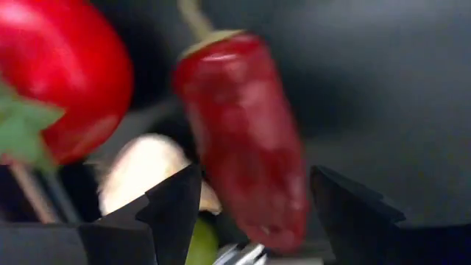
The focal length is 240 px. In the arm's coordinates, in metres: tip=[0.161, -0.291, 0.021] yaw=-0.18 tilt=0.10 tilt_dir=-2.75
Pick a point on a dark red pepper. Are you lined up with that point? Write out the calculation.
Dark red pepper: pixel (246, 140)
Where the gripper would land: (259, 176)
Gap right in the image ≈ -0.006 m
Gap up in the image ≈ 0.021 m
Image right, in the arm's axes = (cos(yaw), sin(yaw)) = (cos(-0.18), sin(-0.18)) = (0.984, -0.179)
Image up, in the arm's axes = (-sin(yaw), cos(yaw)) = (0.179, 0.984)
Move = gap right * image right + gap up * image up = -0.006 * (0.984, -0.179) + 0.021 * (0.179, 0.984) = (-0.002, 0.022) m
New position = tip + move = (0.161, -0.291) + (-0.002, 0.022) = (0.159, -0.269) m
Length of the move = sqrt((-0.002)^2 + 0.022^2) = 0.022 m
Lined up (within 0.02 m)? 0.022 >= 0.02, so no
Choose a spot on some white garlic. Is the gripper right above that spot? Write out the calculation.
White garlic: pixel (140, 173)
Where the gripper would land: (259, 176)
Gap right in the image ≈ -0.055 m
Gap up in the image ≈ 0.002 m
Image right, in the arm's axes = (cos(yaw), sin(yaw)) = (cos(-0.18), sin(-0.18)) = (0.984, -0.179)
Image up, in the arm's axes = (-sin(yaw), cos(yaw)) = (0.179, 0.984)
Move = gap right * image right + gap up * image up = -0.055 * (0.984, -0.179) + 0.002 * (0.179, 0.984) = (-0.054, 0.012) m
New position = tip + move = (0.161, -0.291) + (-0.054, 0.012) = (0.107, -0.279) m
Length of the move = sqrt((-0.054)^2 + 0.012^2) = 0.055 m
Lined up (within 0.02 m)? 0.055 >= 0.02, so no
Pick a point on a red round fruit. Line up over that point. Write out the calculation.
Red round fruit: pixel (59, 81)
Where the gripper would land: (259, 176)
Gap right in the image ≈ -0.068 m
Gap up in the image ≈ 0.047 m
Image right, in the arm's axes = (cos(yaw), sin(yaw)) = (cos(-0.18), sin(-0.18)) = (0.984, -0.179)
Image up, in the arm's axes = (-sin(yaw), cos(yaw)) = (0.179, 0.984)
Move = gap right * image right + gap up * image up = -0.068 * (0.984, -0.179) + 0.047 * (0.179, 0.984) = (-0.058, 0.058) m
New position = tip + move = (0.161, -0.291) + (-0.058, 0.058) = (0.103, -0.233) m
Length of the move = sqrt((-0.058)^2 + 0.058^2) = 0.082 m
Lined up before the move (within 0.02 m)? 0.082 >= 0.02, so no
